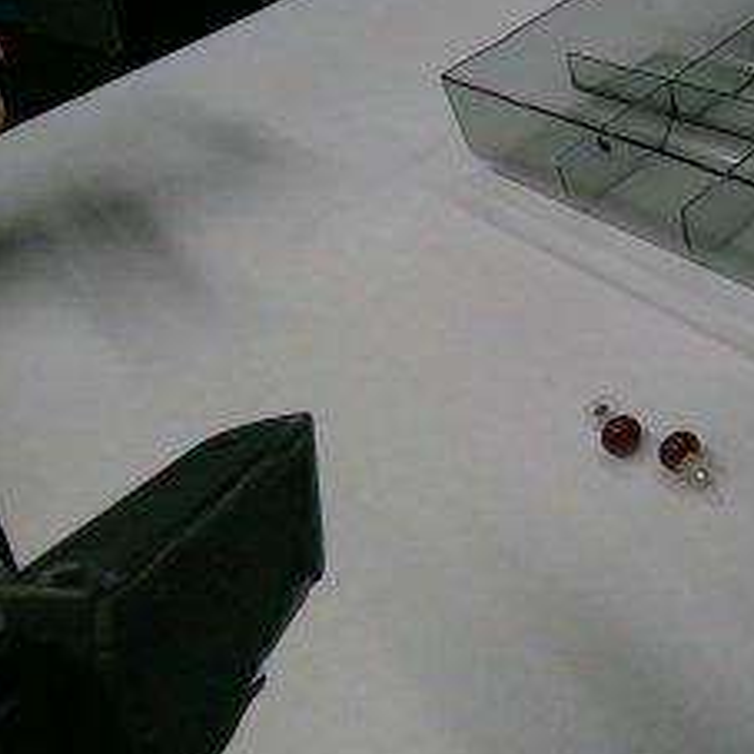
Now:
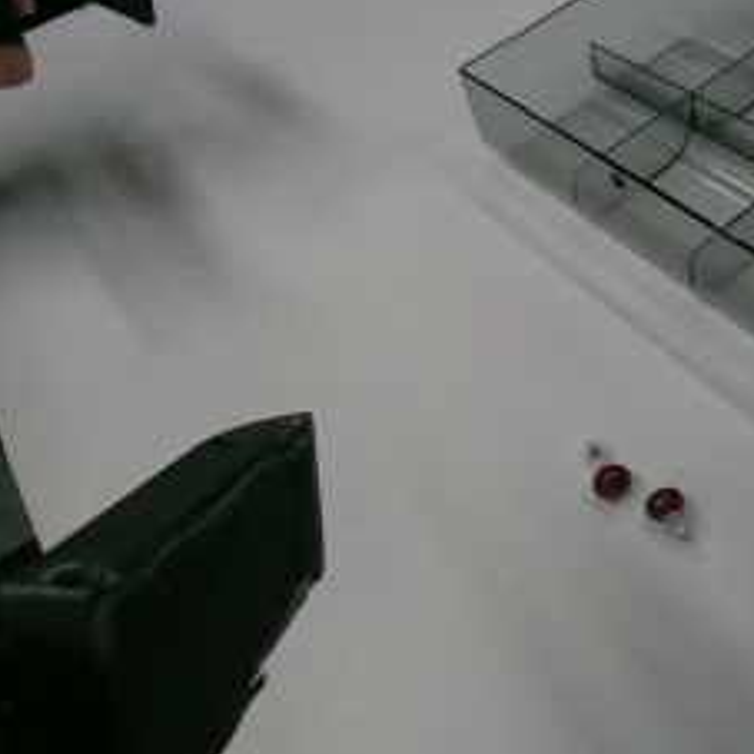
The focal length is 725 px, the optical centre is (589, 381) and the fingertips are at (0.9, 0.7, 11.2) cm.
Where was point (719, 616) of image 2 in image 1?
[748, 555]
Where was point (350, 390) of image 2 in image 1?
[346, 387]
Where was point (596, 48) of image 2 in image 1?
[573, 57]
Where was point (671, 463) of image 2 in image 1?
[682, 412]
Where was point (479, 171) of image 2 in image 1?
[468, 182]
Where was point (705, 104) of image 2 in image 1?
[686, 89]
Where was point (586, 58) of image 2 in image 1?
[565, 70]
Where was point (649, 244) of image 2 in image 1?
[641, 220]
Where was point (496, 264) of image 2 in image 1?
[490, 259]
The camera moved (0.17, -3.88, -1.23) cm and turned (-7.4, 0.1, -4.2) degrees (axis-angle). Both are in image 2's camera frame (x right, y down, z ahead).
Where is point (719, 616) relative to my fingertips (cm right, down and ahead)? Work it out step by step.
Match in image 1: (748, 555)
Lens distortion: small
Without the rotation = (748, 555) rotated by (7.4, -0.1, 4.2) degrees = (734, 469)
Disparity in y = 469 - 616 = -147 px
Pixels from centre = 469 - 381 = 88 px
Depth = (focal length * move down - pixels from centre * move ahead) / disparity = (725 * (-3.88) - 88 * (-1.23)) / (-147) = (-2813 - (-108.24)) / (-147) = -2704.76 / (-147) = 18.4 cm
Right of the camera = (x - centre x) * depth / focal length = (719 - 589) * 18.4 / 725 = 3.3 cm
Down from the camera = (y - centre y) * depth / focal length = (616 - 381) * 18.4 / 725 = 6.0 cm
Offset = (right, down, depth) - fingertips = (3.3, 6.0, 18.4) - (0.9, 0.7, 11.2) = (2.4, 5.3, 7.2) cm
If I closed now, would that point be between the fingertips? no
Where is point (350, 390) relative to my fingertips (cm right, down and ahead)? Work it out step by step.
Match in image 1: (346, 387)
Lens distortion: small
Without the rotation = (346, 387) rotated by (7.4, -0.1, 4.2) degrees = (346, 275)
Disparity in y = 275 - 390 = -115 px
Pixels from centre = 275 - 381 = -106 px
Depth = (focal length * move down - pixels from centre * move ahead) / disparity = (725 * (-3.88) - (-106) * (-1.23)) / (-115) = (-2813 - 130.38) / (-115) = -2943.38 / (-115) = 25.6 cm
Right of the camera = (x - centre x) * depth / focal length = (350 - 589) * 25.6 / 725 = -8.4 cm
Down from the camera = (y - centre y) * depth / focal length = (390 - 381) * 25.6 / 725 = 0.3 cm
Offset = (right, down, depth) - fingertips = (-8.4, 0.3, 25.6) - (0.9, 0.7, 11.2) = (-9.3, -0.4, 14.4) cm
If I closed now, would that point be between the fingertips? no
